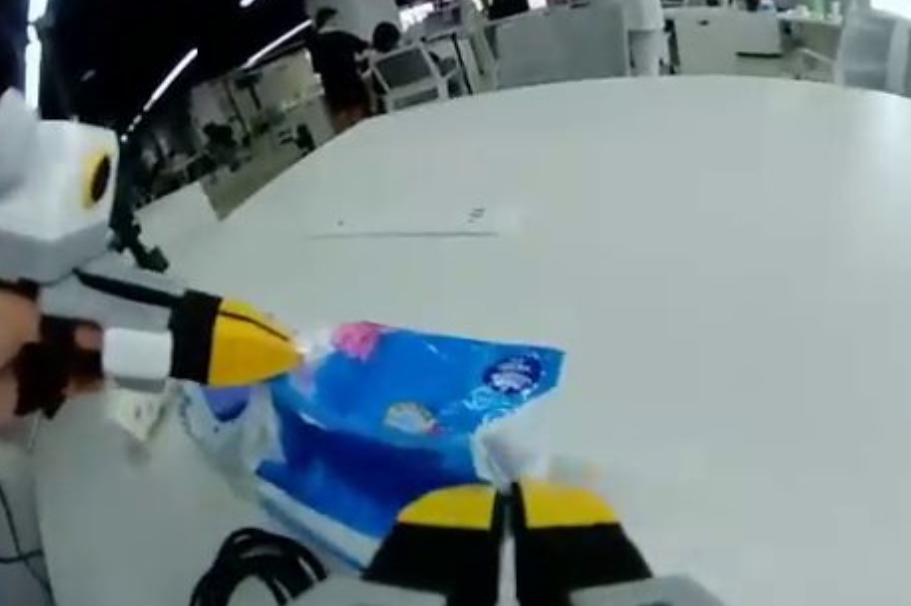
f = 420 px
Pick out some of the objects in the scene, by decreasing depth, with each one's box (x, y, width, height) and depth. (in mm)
1. white office chair: [373, 44, 82, 68], 2563 mm
2. white cabinet: [666, 6, 115, 70], 2074 mm

